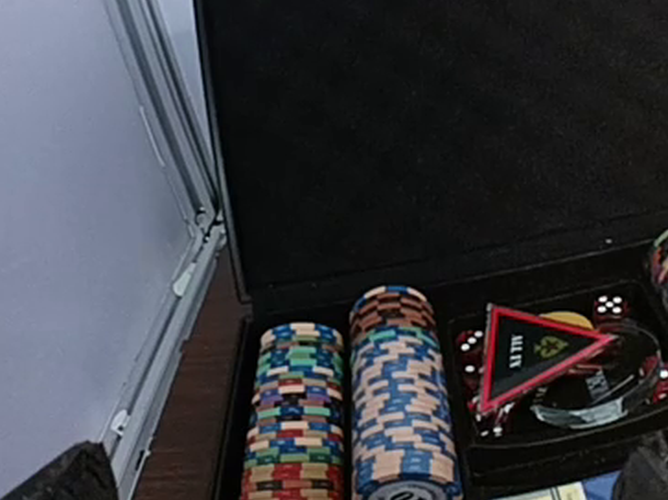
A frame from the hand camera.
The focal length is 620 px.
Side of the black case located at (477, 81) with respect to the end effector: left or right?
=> right
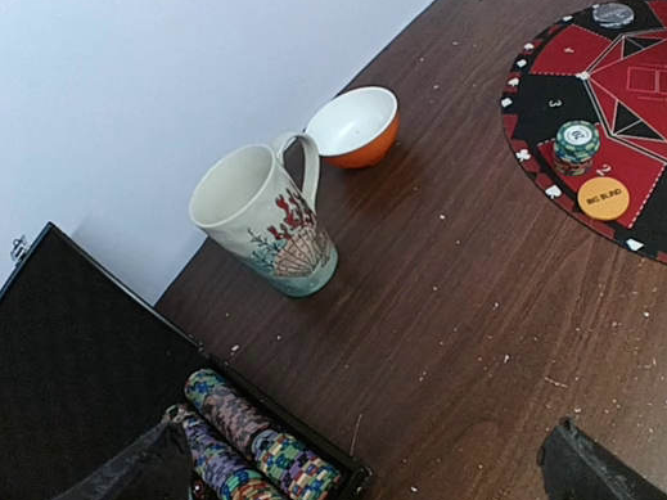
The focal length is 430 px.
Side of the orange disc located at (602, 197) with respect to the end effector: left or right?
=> right
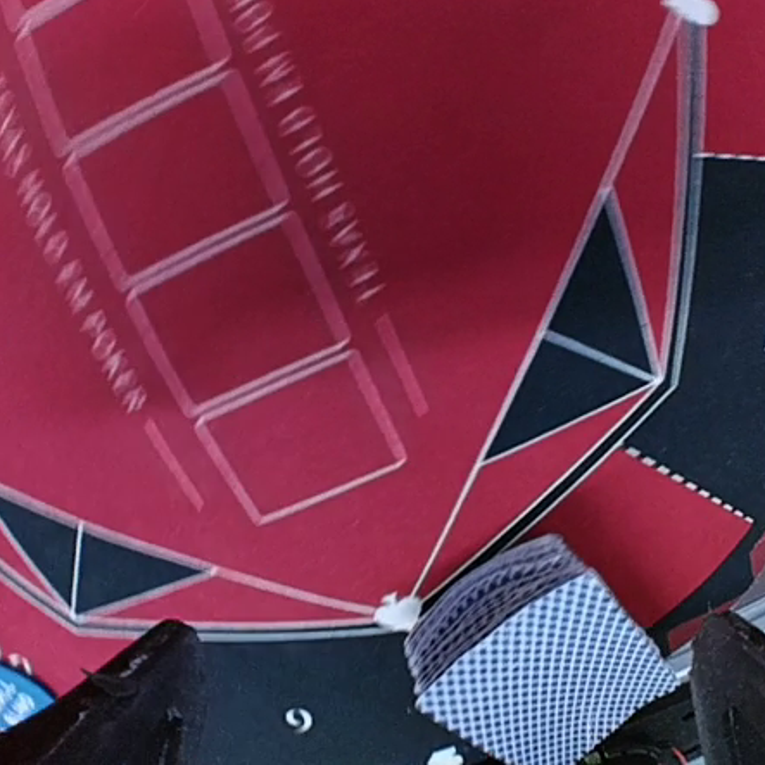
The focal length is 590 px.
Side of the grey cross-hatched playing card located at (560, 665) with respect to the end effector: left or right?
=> right
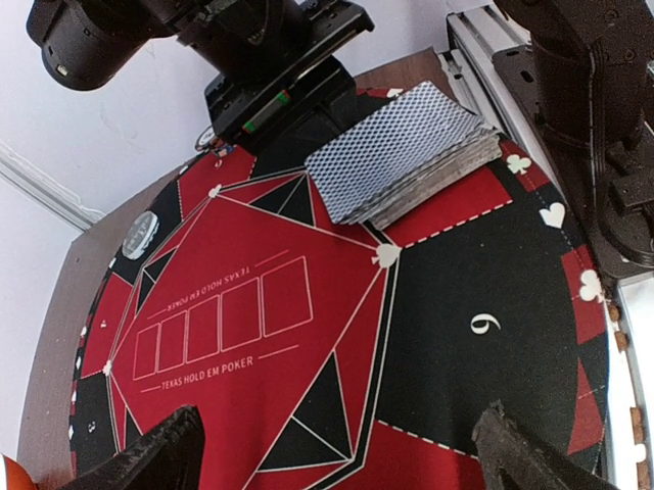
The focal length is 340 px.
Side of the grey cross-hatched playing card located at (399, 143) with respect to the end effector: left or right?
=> right
